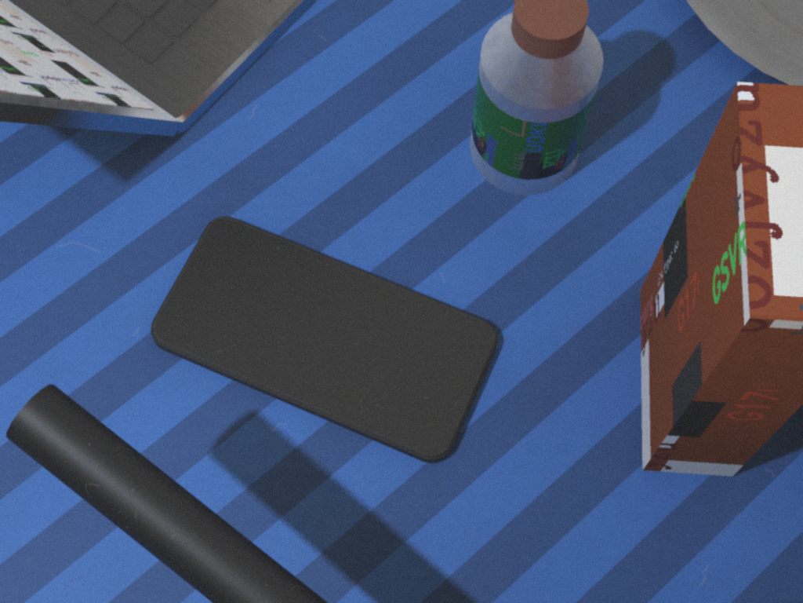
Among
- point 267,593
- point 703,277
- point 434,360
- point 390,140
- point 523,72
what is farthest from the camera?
point 390,140

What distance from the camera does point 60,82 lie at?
1.689 ft

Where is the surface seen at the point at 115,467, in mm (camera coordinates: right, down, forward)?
(-88, 51, 372)

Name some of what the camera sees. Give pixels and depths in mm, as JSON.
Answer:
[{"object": "bottle", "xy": [535, 95], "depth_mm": 499}]

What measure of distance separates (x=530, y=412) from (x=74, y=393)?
0.657ft

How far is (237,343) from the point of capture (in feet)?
1.738

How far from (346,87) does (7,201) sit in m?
0.171

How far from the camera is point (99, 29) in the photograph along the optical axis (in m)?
0.591

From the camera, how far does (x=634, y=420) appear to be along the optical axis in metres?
0.526

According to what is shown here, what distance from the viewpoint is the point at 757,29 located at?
59.6 cm

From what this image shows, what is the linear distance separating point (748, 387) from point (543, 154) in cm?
16.3

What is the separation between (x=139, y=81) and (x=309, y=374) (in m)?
0.172

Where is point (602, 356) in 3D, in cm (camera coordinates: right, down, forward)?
(9.0, 2.5, 53.7)

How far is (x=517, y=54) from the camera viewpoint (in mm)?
493

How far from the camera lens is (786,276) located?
0.367 m

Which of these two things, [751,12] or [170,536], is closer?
[170,536]

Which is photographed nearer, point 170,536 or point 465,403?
point 170,536

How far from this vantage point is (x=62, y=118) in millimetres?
488
